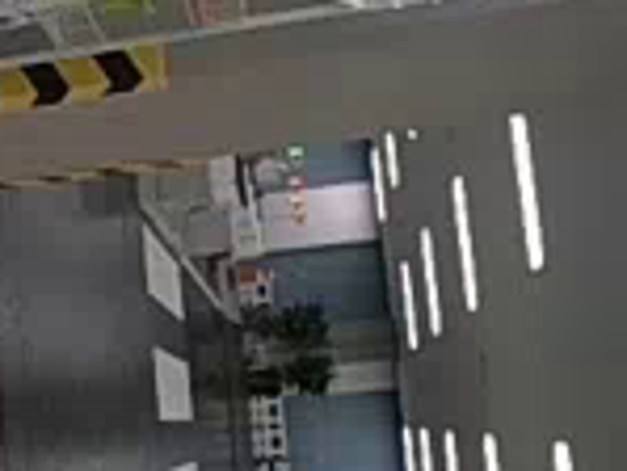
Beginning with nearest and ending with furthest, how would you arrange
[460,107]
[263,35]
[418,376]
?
1. [263,35]
2. [460,107]
3. [418,376]

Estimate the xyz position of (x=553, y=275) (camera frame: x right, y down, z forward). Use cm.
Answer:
(153.5, 28.7, 658.3)

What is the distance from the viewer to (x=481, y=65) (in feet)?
8.54

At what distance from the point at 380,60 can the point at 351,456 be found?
20.686 ft

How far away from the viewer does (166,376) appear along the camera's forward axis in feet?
23.11

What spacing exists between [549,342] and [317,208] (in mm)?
2753

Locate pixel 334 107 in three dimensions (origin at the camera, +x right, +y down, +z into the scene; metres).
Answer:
(0.044, -0.366, 2.770)

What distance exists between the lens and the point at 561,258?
6.34 meters

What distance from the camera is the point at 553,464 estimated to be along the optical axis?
6913 millimetres

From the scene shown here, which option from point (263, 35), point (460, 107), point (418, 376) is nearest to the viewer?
point (263, 35)

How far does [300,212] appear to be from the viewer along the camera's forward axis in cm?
878.8

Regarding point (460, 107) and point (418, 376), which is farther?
point (418, 376)

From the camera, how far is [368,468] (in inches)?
326.10

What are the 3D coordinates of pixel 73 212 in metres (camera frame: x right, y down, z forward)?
(-1.243, -0.128, 4.649)

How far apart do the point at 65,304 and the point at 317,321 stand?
14.926 ft

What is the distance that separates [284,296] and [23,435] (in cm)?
540.6

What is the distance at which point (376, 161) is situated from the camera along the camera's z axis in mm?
8858

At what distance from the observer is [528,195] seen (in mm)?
7009

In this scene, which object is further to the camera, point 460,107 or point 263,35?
point 460,107

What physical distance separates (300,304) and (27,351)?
518.8 cm

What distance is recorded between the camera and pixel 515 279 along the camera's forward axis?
752.2 centimetres

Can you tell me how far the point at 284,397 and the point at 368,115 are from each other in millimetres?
5904
